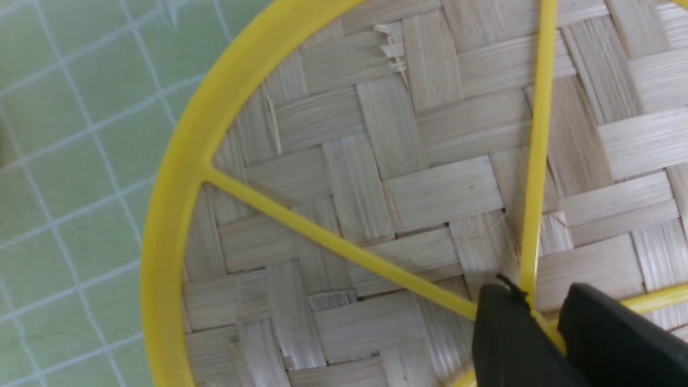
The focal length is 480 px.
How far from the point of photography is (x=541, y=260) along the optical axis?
0.440ft

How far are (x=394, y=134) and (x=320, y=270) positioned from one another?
0.046 metres

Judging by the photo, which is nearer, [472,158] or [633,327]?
[633,327]

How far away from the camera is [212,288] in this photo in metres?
0.149

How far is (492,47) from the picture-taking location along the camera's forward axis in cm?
14.2

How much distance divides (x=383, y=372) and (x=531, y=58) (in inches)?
3.91

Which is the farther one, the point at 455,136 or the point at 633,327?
the point at 455,136

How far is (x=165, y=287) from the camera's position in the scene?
0.483 feet

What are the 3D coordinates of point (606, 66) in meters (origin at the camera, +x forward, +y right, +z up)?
(0.139, 0.074, 0.038)

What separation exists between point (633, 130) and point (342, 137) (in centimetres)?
8.2

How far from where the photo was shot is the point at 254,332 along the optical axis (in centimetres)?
14.6

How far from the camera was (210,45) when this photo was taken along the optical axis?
153 millimetres

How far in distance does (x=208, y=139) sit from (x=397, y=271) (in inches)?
2.72

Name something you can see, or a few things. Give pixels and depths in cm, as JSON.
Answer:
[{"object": "lid", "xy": [403, 162], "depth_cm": 14.2}]

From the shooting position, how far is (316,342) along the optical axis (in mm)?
143

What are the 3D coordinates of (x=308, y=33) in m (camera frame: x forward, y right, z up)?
(0.147, -0.012, 0.050)

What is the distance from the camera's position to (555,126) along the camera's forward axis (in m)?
0.140
